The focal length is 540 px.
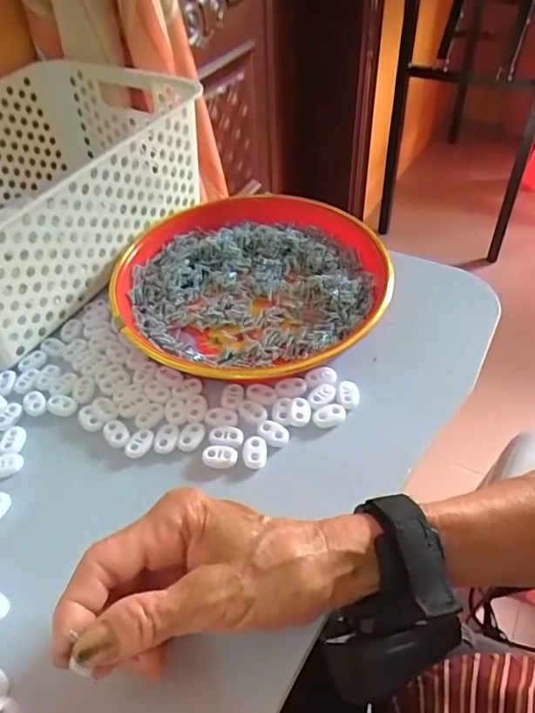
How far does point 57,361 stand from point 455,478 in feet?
3.090

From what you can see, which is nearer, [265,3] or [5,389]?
[5,389]

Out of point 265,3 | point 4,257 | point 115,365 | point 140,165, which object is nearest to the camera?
point 4,257

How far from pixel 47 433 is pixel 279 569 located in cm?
20.7

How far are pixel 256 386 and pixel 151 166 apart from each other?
21.8 cm

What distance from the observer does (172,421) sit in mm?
362

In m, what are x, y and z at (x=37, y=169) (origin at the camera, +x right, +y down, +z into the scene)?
(-0.240, -0.195, 0.564)

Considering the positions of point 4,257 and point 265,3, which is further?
point 265,3

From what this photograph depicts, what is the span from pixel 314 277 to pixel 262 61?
3.856ft

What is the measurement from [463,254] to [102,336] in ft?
4.895

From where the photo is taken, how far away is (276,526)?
0.247 metres

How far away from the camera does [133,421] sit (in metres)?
0.367

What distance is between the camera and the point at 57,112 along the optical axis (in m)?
0.561

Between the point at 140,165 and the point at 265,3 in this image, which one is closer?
the point at 140,165

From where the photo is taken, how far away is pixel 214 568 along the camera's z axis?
0.230 metres

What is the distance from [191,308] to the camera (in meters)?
0.437

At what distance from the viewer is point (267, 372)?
1.187 ft

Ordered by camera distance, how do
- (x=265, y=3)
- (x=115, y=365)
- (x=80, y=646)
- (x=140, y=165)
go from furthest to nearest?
(x=265, y=3), (x=140, y=165), (x=115, y=365), (x=80, y=646)

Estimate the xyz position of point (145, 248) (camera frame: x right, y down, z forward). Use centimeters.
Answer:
(-10.7, -9.4, 47.4)

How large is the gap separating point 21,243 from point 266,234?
0.205 metres

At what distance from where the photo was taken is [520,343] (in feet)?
5.198

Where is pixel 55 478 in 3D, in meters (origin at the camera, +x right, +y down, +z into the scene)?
(-0.134, 0.077, 0.342)

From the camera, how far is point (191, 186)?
51.5 cm
